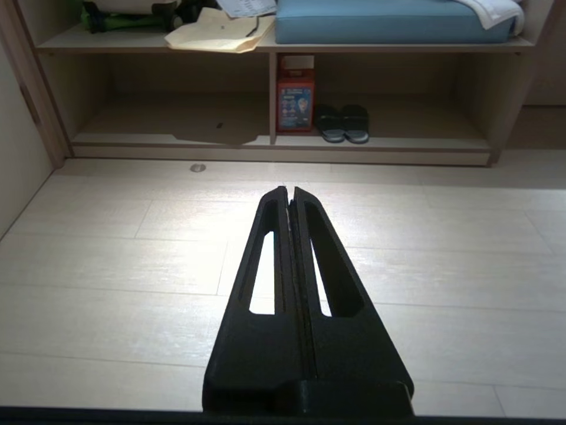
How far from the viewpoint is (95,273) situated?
1.025 meters

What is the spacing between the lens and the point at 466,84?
1.626 m

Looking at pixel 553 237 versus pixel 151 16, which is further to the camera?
pixel 151 16

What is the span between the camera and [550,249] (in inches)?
44.50

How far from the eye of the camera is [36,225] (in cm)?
116.4

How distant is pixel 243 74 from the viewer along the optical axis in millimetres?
1734

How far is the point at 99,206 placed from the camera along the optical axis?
123.8cm

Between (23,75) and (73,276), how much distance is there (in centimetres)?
70.0

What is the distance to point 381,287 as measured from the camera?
39.69 inches

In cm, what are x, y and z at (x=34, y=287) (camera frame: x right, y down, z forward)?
(-67.6, 20.3, 98.8)

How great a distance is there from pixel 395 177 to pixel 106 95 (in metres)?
1.301

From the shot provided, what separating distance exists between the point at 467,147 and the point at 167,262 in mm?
1113

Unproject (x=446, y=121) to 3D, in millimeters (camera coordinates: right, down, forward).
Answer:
(643, -362, 1569)

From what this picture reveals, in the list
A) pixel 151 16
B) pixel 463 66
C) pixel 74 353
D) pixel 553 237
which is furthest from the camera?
pixel 463 66

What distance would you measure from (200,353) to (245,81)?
1288mm

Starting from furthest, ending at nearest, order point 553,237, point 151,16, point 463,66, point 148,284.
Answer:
point 463,66
point 151,16
point 553,237
point 148,284

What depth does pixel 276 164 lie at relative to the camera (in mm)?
1449

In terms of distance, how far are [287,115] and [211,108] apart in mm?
380

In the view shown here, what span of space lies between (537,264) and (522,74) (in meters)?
0.603

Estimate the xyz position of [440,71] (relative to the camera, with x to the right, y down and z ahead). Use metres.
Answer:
(0.681, -0.614, 1.717)

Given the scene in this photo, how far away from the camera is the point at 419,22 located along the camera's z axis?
1.183 metres

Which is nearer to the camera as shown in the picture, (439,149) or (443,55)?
(439,149)
